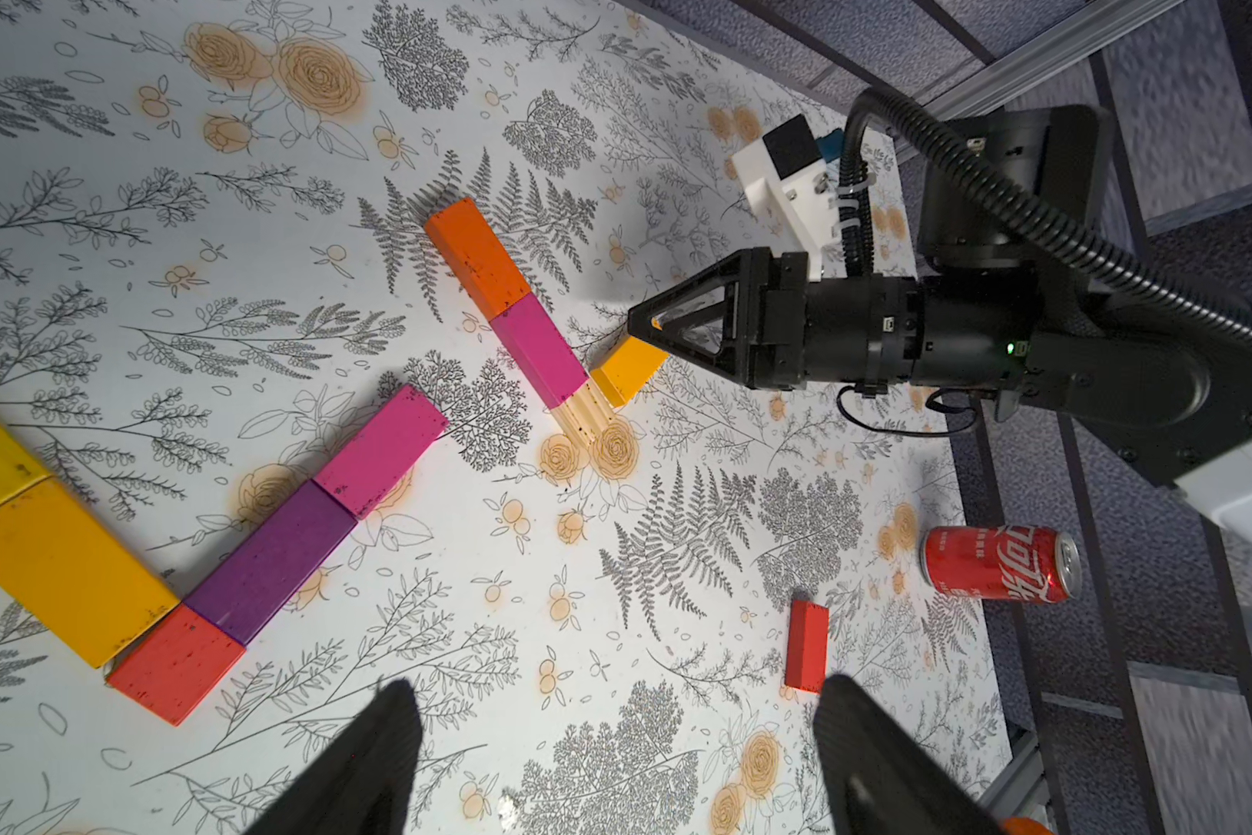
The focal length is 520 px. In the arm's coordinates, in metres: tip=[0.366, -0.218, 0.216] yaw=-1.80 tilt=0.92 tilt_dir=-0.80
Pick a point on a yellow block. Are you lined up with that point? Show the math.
Yellow block: at (38, 545)
Where the gripper would land if lowered vertically: (376, 614)
Gap right in the image ≈ -0.116 m
Gap up in the image ≈ 0.028 m
Image right, in the arm's axes = (cos(yaw), sin(yaw)) = (cos(-1.80), sin(-1.80)) = (-0.227, -0.974)
Image up, in the arm's axes = (-sin(yaw), cos(yaw)) = (0.974, -0.227)
Move = gap right × image right + gap up × image up = -0.116 × (-0.227, -0.974) + 0.028 × (0.974, -0.227) = (0.054, 0.107) m
New position = tip + move = (0.366, -0.218) + (0.054, 0.107) = (0.420, -0.111) m
Length of the move = √(0.054² + 0.107²) = 0.120 m
Lined up (within 0.02 m)? 0.120 ≥ 0.02, so no
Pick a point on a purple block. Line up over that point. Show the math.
Purple block: at (243, 593)
Where the gripper would land if lowered vertically: (376, 614)
Gap right in the image ≈ -0.055 m
Gap up in the image ≈ 0.011 m
Image right, in the arm's axes = (cos(yaw), sin(yaw)) = (cos(-1.80), sin(-1.80)) = (-0.227, -0.974)
Image up, in the arm's axes = (-sin(yaw), cos(yaw)) = (0.974, -0.227)
Move = gap right × image right + gap up × image up = -0.055 × (-0.227, -0.974) + 0.011 × (0.974, -0.227) = (0.023, 0.051) m
New position = tip + move = (0.366, -0.218) + (0.023, 0.051) = (0.389, -0.167) m
Length of the move = √(0.023² + 0.051²) = 0.056 m
Lined up before moving (within 0.02 m)? 0.056 ≥ 0.02, so no
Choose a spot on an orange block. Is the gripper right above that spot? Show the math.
Orange block: at (459, 231)
Where the gripper would land if lowered vertically: (376, 614)
Gap right in the image ≈ 0.017 m
Gap up in the image ≈ 0.188 m
Image right, in the arm's axes = (cos(yaw), sin(yaw)) = (cos(-1.80), sin(-1.80)) = (-0.227, -0.974)
Image up, in the arm's axes = (-sin(yaw), cos(yaw)) = (0.974, -0.227)
Move = gap right × image right + gap up × image up = 0.017 × (-0.227, -0.974) + 0.188 × (0.974, -0.227) = (0.179, -0.059) m
New position = tip + move = (0.366, -0.218) + (0.179, -0.059) = (0.545, -0.277) m
Length of the move = √(0.179² + (-0.059)²) = 0.188 m
Lined up (within 0.02 m)? 0.188 ≥ 0.02, so no
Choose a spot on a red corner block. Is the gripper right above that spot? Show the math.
Red corner block: at (807, 615)
Where the gripper would land if lowered vertically: (376, 614)
Gap right in the image ≈ 0.313 m
Gap up in the image ≈ -0.017 m
Image right, in the arm's axes = (cos(yaw), sin(yaw)) = (cos(-1.80), sin(-1.80)) = (-0.227, -0.974)
Image up, in the arm's axes = (-sin(yaw), cos(yaw)) = (0.974, -0.227)
Move = gap right × image right + gap up × image up = 0.313 × (-0.227, -0.974) + (-0.017) × (0.974, -0.227) = (-0.088, -0.301) m
New position = tip + move = (0.366, -0.218) + (-0.088, -0.301) = (0.278, -0.519) m
Length of the move = √((-0.088)² + (-0.301)²) = 0.314 m
Lined up (within 0.02 m)? 0.314 ≥ 0.02, so no
